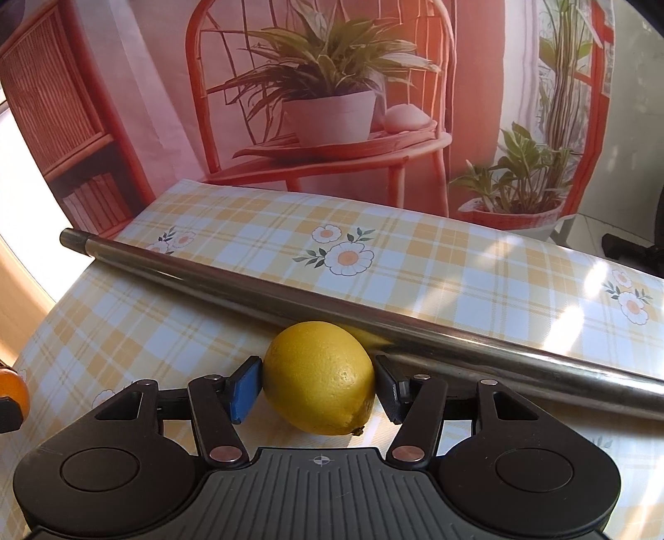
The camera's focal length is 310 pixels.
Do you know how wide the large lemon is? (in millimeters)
46 mm.
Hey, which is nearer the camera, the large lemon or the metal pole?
The large lemon.
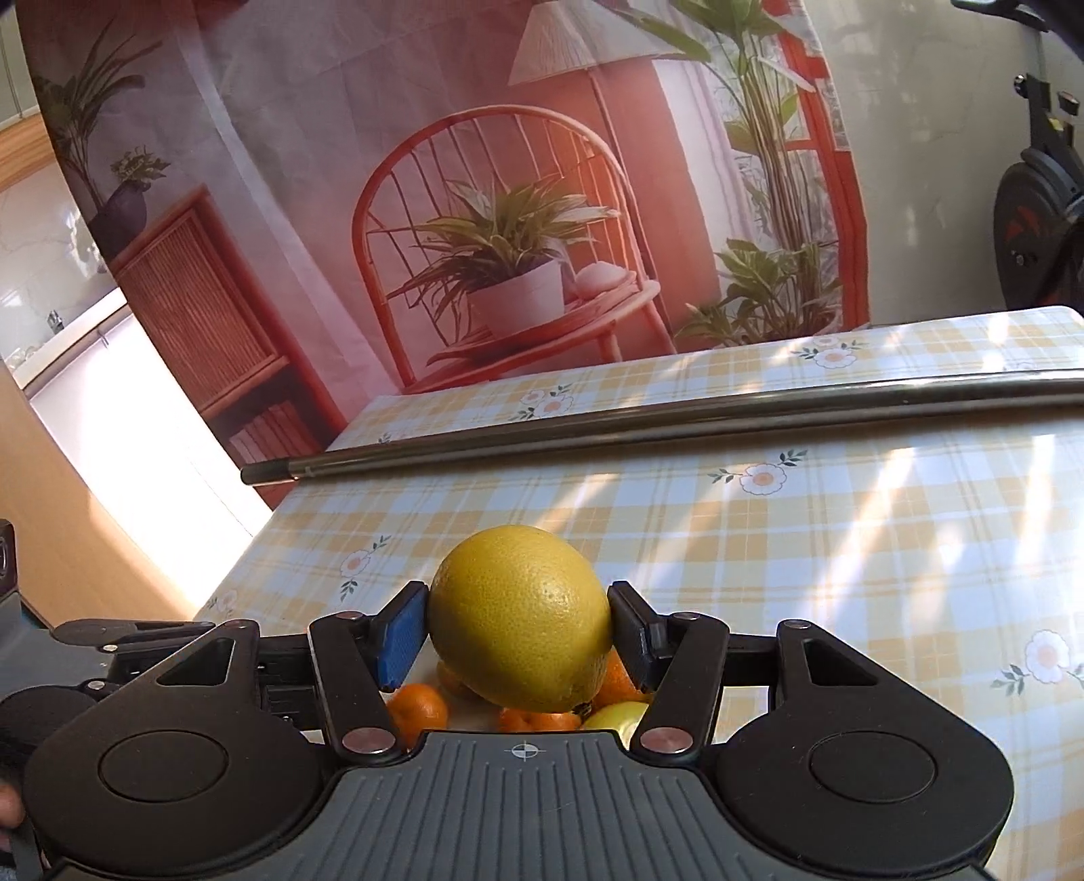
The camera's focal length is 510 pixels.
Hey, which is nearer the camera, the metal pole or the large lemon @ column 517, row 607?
The large lemon.
